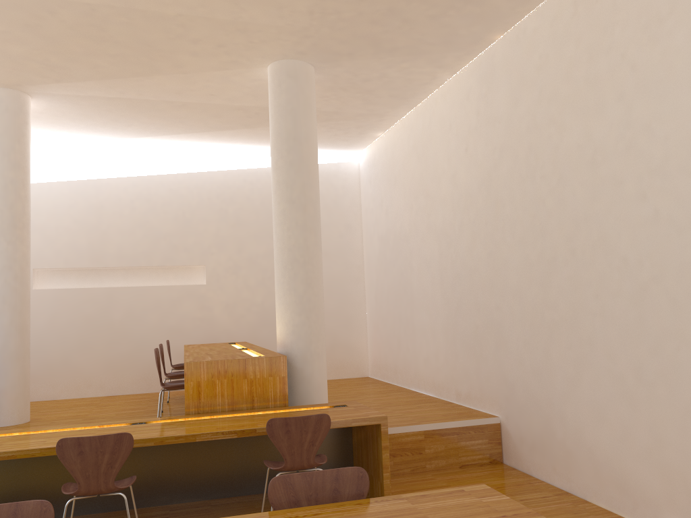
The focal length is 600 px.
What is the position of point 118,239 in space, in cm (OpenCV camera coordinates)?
(-296, -25, 781)

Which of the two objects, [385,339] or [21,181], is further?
[385,339]

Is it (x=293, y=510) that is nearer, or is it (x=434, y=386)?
(x=293, y=510)

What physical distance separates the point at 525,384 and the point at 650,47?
2.51m

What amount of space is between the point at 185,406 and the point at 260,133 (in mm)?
4095

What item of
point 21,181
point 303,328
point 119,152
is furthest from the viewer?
point 119,152

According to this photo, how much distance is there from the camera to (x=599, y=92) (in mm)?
3730

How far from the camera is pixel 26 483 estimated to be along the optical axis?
3995 mm

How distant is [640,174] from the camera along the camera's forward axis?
341 centimetres

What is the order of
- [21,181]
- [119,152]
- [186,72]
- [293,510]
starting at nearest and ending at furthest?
1. [293,510]
2. [186,72]
3. [21,181]
4. [119,152]

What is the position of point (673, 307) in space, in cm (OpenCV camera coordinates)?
(175, 26, 320)

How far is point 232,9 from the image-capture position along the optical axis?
4.44 m

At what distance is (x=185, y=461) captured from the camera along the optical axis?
427 cm

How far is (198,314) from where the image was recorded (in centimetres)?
798

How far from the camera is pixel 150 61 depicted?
5311 millimetres

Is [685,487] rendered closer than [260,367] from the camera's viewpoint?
Yes

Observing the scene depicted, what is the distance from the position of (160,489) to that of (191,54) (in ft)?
11.6

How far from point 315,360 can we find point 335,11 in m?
2.78

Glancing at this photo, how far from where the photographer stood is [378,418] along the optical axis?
3.92m

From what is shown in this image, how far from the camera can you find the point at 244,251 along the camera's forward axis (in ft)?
27.0

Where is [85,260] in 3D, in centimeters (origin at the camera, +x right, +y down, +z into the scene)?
(-334, 1, 768)

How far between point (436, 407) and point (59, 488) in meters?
3.18

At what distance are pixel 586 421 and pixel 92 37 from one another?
4731 millimetres
